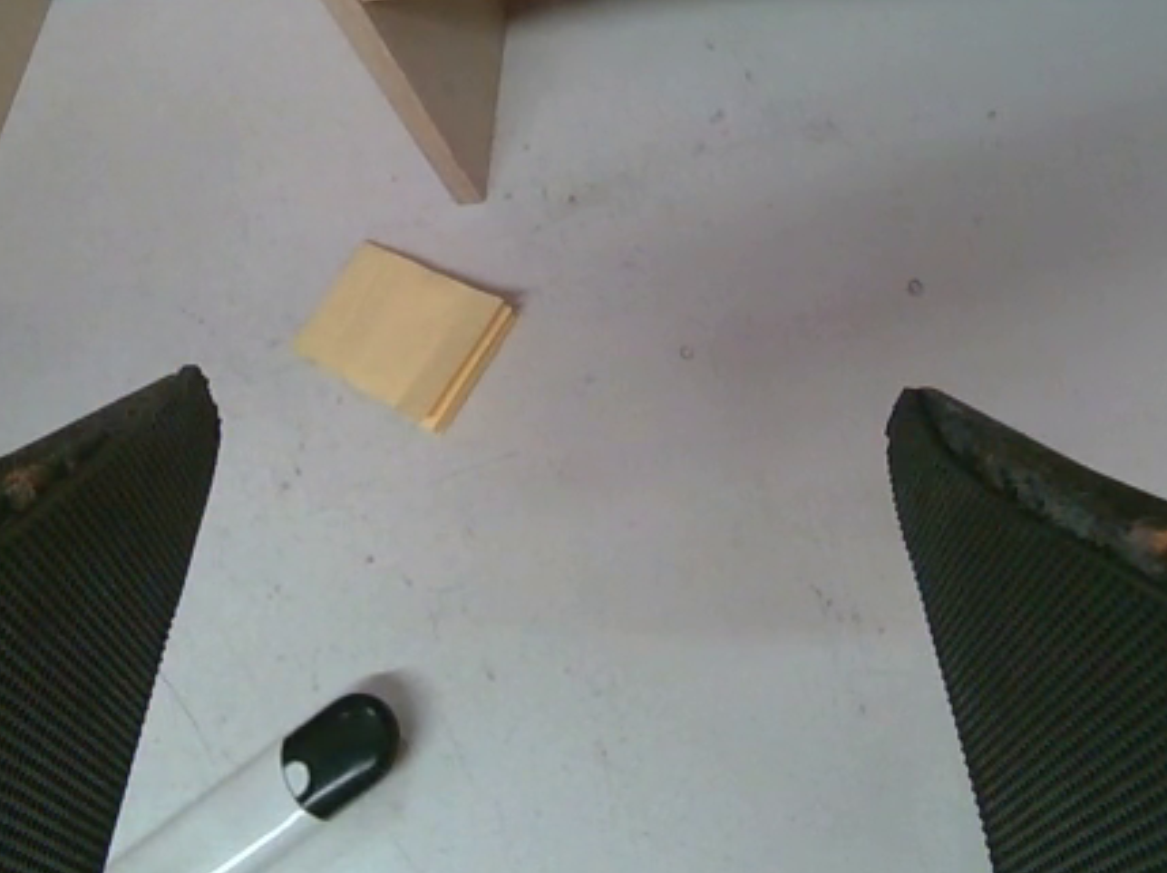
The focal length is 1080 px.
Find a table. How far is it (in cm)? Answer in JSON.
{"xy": [839, 324], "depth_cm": 35.1}
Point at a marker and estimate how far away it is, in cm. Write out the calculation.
Location: (316, 768)
Edge pixels: (221, 784), (273, 857)
Size in the image = sqrt((273 - 221)**2 + (857 - 784)**2) = 90 px
True size ~ 2.7 cm
Depth = focal length * true size / size in the image = 1080 * 2.7 / 90 = 32.4 cm
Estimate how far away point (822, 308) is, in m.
0.355
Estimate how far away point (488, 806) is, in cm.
31.0
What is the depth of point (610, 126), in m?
0.414
